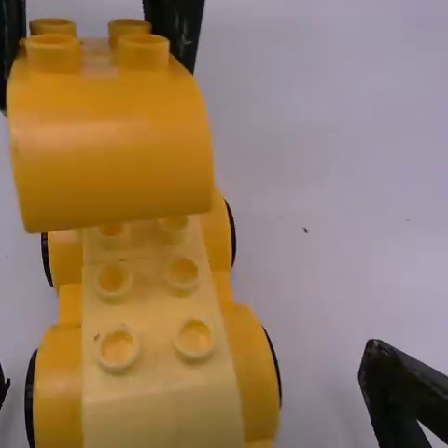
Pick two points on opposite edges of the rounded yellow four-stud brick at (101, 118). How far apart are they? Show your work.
Actual span ≈ 3.2 cm
Opposite edges: (9, 129), (205, 107)
Apparent span = √((205 - 9)² + (129 - 107)²) = 197 px
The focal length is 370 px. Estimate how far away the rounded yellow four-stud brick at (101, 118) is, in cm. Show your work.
Depth = focal length · actual span / apparent span = 370 · 3.2 / 197 = 6.0 cm
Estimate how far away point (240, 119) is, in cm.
20.1
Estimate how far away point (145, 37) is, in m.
0.070
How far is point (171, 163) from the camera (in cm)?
6.1
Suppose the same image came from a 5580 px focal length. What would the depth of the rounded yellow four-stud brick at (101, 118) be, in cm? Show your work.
Depth = focal length · actual span / apparent span = 5580 · 3.2 / 197 = 90.6 cm
